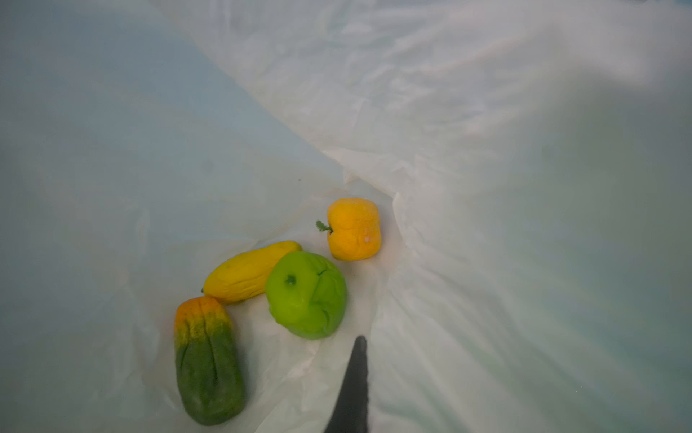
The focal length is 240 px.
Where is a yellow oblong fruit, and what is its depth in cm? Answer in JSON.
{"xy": [236, 280], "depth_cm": 26.3}
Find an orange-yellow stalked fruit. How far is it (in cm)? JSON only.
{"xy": [354, 235], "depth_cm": 23.7}
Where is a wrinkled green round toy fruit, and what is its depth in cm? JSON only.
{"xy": [306, 283], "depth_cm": 20.8}
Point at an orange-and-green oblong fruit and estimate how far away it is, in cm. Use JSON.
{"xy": [207, 372], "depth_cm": 21.0}
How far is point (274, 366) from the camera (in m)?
0.225
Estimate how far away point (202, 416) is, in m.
0.196
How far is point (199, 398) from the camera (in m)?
0.199
